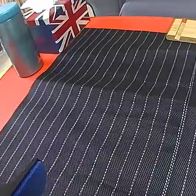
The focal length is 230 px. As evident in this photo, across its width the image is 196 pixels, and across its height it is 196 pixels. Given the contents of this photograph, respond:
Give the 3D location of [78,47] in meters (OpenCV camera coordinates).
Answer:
(-0.048, -0.118, 0.529)

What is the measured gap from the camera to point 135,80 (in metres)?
0.404

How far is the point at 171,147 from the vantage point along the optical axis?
0.293 meters

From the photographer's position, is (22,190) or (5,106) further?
(5,106)

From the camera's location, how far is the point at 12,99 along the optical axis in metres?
0.454

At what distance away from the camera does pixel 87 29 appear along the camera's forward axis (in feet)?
1.899

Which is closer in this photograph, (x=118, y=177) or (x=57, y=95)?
(x=118, y=177)

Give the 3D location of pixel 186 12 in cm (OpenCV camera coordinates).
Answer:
(26.7, -26.9, 64.1)

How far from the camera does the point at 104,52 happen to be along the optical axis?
0.484 m

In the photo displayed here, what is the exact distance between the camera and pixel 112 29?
552 millimetres

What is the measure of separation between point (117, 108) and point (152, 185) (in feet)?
0.457

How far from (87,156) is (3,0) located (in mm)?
1365

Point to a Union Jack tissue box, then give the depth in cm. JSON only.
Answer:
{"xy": [62, 20], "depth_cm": 51.1}

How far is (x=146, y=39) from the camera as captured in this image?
1.604ft

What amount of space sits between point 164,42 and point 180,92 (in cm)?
16.1

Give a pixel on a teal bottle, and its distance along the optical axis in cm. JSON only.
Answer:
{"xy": [17, 38], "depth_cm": 43.8}

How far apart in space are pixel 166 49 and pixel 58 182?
322mm

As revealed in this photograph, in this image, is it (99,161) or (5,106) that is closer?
(99,161)

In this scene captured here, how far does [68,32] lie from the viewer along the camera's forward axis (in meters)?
0.545
